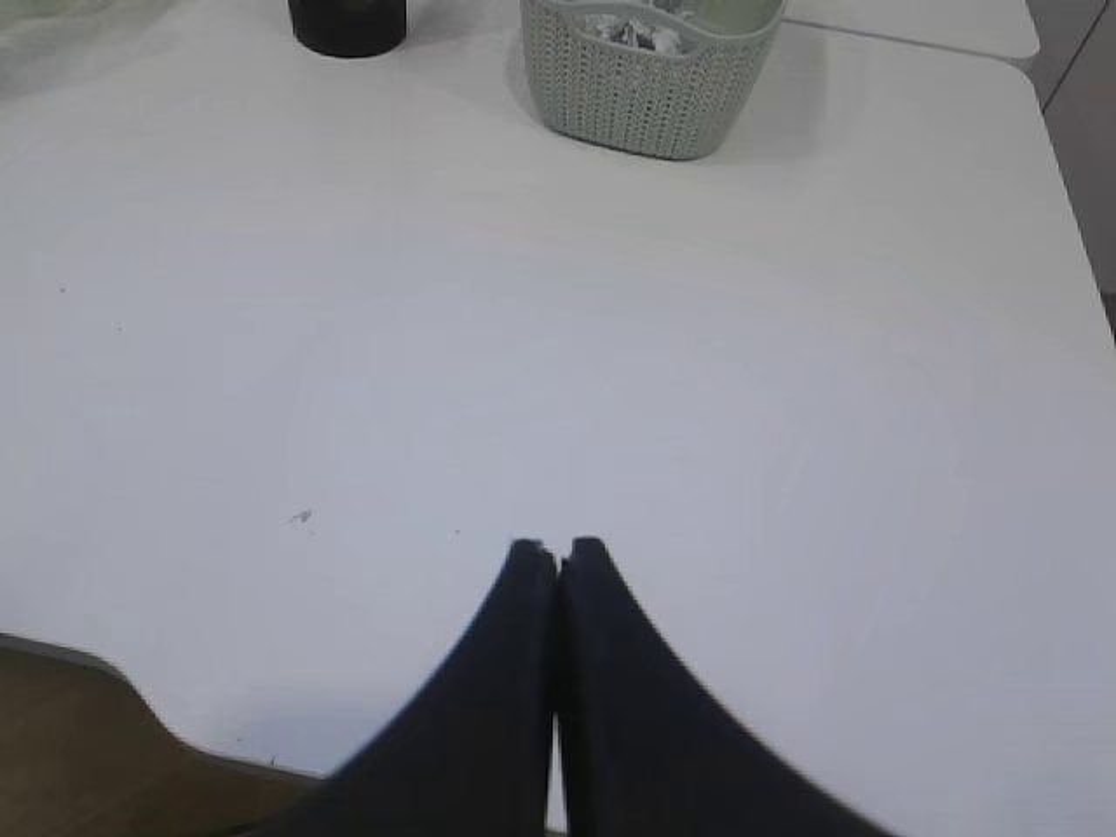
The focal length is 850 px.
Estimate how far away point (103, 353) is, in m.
0.407
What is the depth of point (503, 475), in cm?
38.3
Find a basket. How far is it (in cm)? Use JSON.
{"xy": [611, 95], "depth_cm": 50.8}
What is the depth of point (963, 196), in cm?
54.5
